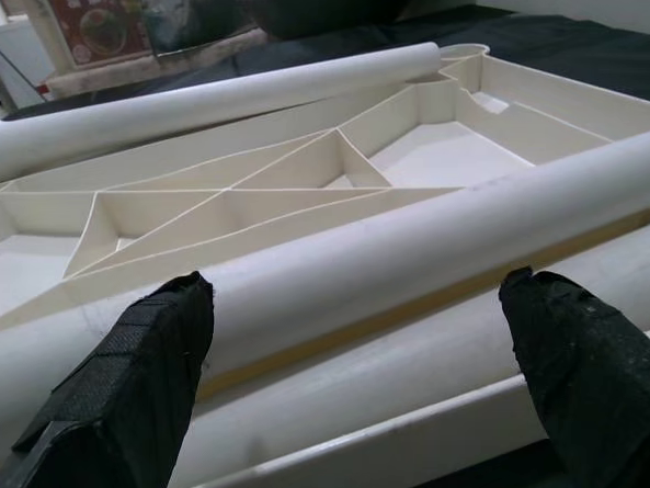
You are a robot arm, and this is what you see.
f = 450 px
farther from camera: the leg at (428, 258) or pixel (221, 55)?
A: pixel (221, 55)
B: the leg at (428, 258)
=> A
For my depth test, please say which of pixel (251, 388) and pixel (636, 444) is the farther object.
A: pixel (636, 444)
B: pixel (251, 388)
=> B
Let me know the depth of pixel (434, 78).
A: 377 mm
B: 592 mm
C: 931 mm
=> A
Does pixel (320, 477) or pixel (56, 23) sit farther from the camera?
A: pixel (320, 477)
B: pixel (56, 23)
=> B
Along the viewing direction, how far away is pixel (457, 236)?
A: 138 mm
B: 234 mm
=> A
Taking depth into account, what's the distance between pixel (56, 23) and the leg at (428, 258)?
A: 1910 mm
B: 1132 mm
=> B
